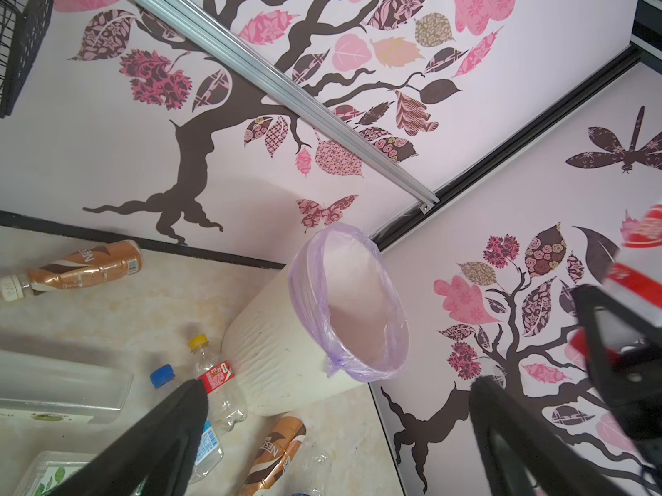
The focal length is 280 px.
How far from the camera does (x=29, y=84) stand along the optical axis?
0.352 metres

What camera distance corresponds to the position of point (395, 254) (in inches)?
36.71

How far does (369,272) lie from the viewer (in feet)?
2.013

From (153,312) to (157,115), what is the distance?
32.4cm

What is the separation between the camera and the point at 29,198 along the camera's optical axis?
0.465 meters

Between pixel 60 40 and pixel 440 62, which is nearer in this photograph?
pixel 60 40

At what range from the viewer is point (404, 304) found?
2.886 ft

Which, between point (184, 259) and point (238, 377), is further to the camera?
point (184, 259)

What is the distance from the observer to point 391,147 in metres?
0.636

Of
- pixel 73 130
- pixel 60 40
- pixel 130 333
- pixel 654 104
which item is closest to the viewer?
pixel 60 40

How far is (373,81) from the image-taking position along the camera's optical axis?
0.486m

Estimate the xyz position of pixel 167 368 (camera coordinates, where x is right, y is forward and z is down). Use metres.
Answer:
(-0.263, 0.460, 0.179)

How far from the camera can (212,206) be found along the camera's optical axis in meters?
0.623

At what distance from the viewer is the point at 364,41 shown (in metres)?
0.426

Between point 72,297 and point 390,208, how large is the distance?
0.744 m

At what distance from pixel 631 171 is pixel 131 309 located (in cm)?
103.3

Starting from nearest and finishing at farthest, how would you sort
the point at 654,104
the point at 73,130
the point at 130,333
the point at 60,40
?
the point at 60,40
the point at 73,130
the point at 130,333
the point at 654,104

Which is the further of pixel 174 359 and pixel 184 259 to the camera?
pixel 184 259

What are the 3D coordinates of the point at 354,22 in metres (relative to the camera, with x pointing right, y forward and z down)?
(0.035, 0.400, -0.313)

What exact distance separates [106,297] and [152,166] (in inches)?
8.84

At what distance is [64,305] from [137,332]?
0.108 metres

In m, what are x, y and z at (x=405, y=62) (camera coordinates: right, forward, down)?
(0.132, 0.475, -0.305)

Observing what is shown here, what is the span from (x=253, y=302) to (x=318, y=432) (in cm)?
32.9
